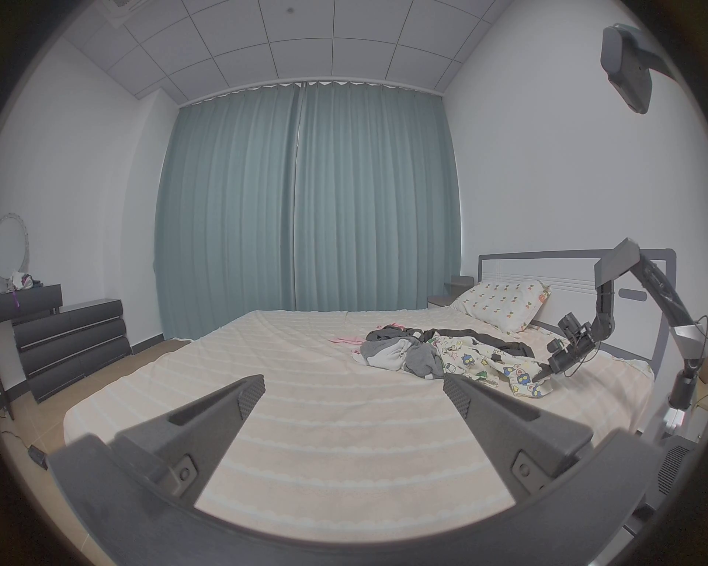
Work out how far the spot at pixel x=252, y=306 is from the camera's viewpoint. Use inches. 67 inches
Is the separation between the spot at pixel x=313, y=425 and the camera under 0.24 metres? nope
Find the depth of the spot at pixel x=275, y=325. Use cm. 113 centimetres
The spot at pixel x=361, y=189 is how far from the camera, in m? 1.69 metres
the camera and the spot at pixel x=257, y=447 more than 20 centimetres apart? yep
